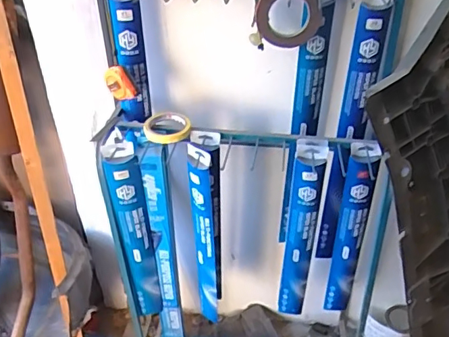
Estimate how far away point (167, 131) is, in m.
1.038
